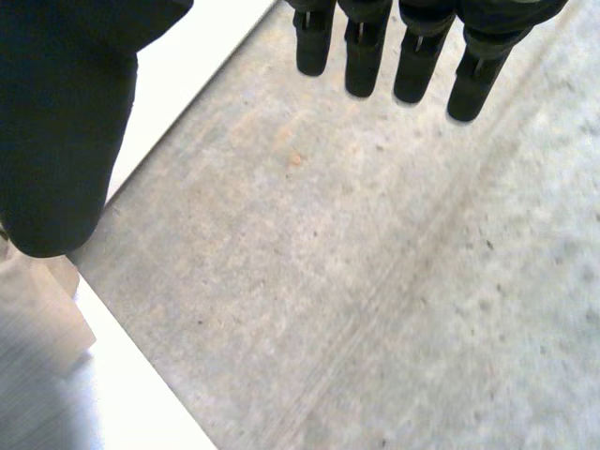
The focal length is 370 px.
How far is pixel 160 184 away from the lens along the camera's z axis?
2.436 ft

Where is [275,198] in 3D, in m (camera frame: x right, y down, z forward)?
(-0.036, -0.040, 0.627)

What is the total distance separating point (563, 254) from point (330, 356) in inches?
12.37

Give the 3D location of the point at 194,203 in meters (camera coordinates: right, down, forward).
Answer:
(-0.190, -0.034, 0.687)

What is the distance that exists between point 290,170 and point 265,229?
11.4cm

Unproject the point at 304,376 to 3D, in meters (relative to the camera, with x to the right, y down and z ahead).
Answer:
(0.010, 0.206, 0.491)

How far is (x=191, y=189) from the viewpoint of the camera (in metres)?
0.704

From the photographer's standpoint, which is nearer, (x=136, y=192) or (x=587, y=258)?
(x=587, y=258)

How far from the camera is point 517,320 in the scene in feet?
1.411

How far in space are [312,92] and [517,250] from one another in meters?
0.442

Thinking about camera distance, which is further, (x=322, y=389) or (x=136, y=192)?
(x=136, y=192)

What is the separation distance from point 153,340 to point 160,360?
37 mm

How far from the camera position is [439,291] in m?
0.472

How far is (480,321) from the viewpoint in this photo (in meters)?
0.442

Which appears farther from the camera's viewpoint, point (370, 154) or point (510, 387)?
point (370, 154)

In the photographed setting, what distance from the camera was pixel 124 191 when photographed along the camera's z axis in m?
0.775

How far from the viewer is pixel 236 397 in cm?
51.4

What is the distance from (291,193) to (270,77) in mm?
286

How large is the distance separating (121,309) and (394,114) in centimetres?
58.1

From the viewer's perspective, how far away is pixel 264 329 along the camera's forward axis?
21.16 inches

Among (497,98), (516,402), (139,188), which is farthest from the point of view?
(139,188)

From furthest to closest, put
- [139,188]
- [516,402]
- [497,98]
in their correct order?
[139,188], [497,98], [516,402]

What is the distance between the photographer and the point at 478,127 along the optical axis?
54.9 centimetres
